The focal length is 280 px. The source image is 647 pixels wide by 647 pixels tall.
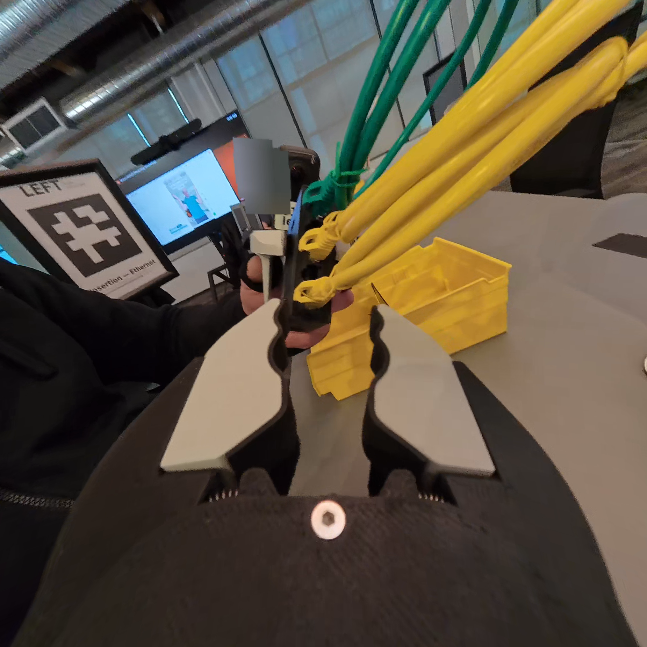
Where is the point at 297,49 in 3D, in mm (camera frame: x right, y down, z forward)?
(-354, -3768, 3934)

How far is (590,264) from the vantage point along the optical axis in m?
0.439

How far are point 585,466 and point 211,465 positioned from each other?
1.025 feet

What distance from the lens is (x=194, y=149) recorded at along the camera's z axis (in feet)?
10.407

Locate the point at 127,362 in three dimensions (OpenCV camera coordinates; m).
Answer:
(-0.281, 0.056, 0.407)

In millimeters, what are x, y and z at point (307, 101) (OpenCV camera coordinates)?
(-241, -3266, 4210)

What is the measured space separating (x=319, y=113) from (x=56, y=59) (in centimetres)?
309.1

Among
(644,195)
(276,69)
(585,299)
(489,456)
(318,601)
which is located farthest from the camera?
(276,69)

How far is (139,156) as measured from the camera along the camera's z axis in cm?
309.5

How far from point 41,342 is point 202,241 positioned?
15.484 ft

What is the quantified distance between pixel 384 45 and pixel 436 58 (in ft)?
18.440

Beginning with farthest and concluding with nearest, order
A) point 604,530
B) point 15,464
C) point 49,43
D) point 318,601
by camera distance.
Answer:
point 49,43
point 15,464
point 604,530
point 318,601

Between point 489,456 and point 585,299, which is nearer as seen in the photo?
point 489,456

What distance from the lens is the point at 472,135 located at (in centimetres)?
8.1

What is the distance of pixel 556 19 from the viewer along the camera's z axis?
69mm

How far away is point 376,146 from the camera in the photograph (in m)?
4.505

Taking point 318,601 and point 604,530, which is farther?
point 604,530

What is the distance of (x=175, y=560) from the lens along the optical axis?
0.044 m

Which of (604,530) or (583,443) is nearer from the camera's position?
(604,530)

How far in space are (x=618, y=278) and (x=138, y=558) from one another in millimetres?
569

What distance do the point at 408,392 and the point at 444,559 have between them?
40mm

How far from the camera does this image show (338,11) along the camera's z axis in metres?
3.786

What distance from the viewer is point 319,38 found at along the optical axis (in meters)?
3.896
